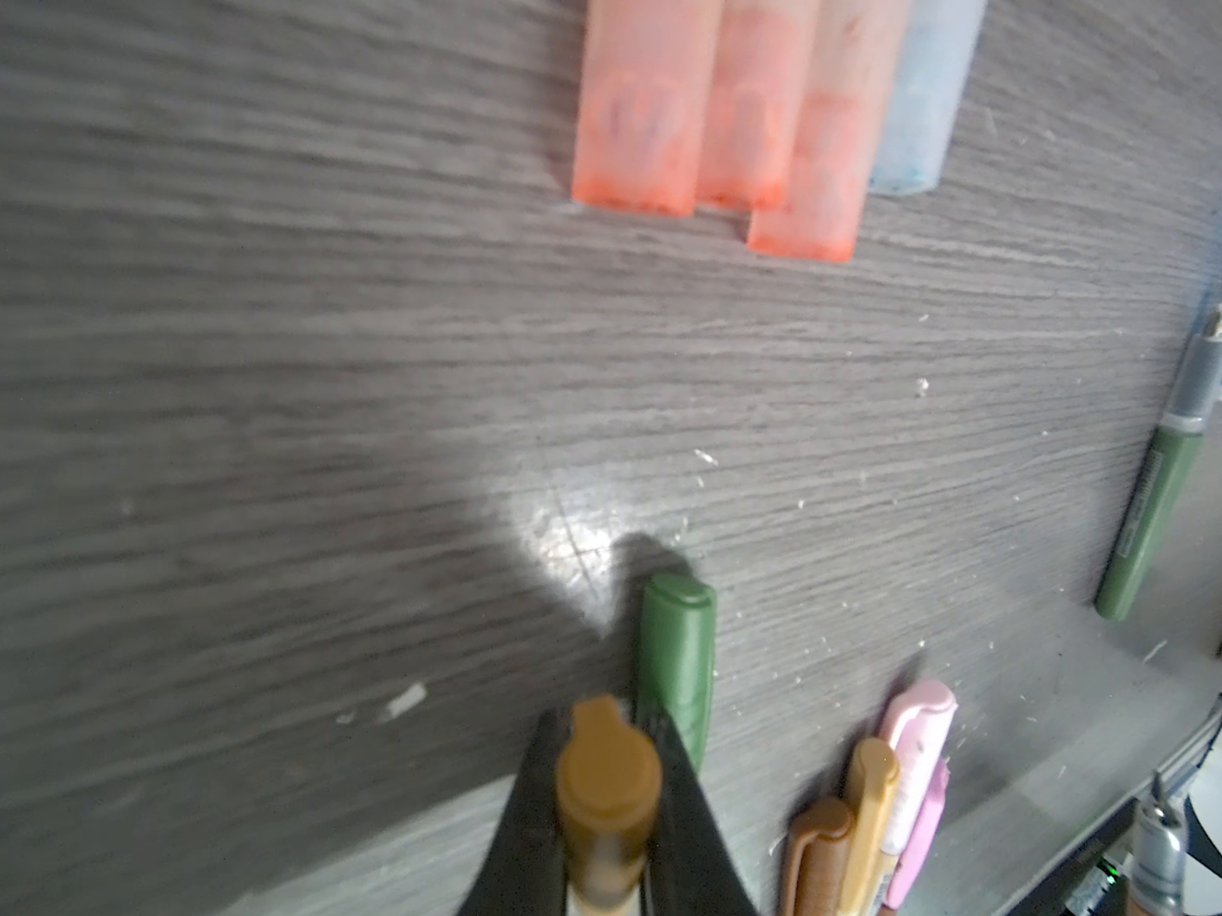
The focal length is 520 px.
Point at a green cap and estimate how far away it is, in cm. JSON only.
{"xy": [678, 621], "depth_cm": 9.0}
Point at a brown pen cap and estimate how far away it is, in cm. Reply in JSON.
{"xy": [818, 846], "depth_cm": 14.8}
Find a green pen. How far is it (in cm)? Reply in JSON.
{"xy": [1208, 355], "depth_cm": 17.9}
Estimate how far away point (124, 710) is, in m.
0.063
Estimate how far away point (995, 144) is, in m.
0.104
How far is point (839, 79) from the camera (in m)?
0.068
